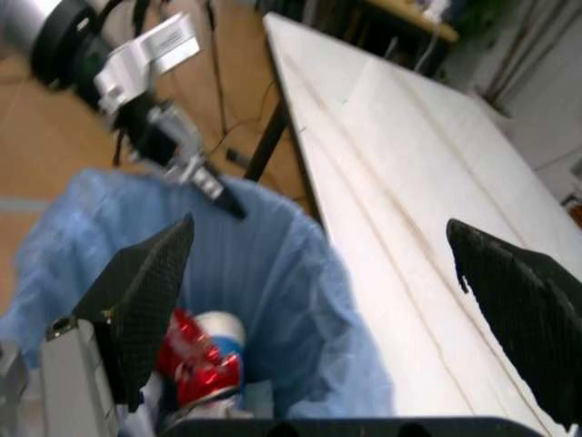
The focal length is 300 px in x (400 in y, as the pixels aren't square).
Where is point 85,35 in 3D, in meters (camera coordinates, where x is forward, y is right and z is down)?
(0.252, -0.179, -0.120)

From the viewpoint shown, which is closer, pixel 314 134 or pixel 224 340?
pixel 224 340

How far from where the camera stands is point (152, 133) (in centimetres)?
26.5

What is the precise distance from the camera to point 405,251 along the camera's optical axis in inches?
16.92

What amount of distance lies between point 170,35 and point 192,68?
188.0 cm

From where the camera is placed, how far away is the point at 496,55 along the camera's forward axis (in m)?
2.254

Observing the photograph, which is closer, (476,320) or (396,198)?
(476,320)

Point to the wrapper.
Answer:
(195,365)

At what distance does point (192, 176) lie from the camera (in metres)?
0.278

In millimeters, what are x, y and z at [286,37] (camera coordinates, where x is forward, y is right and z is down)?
(753, -8, -351)

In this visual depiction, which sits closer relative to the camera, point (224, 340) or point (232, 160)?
point (224, 340)

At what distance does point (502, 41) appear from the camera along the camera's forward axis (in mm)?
2215

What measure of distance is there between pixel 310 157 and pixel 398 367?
27.2 centimetres

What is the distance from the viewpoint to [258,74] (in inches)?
88.34

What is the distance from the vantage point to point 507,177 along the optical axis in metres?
0.788

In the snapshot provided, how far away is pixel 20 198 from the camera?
1.055 m

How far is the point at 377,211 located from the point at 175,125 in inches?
12.48

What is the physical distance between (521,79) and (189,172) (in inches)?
109.54
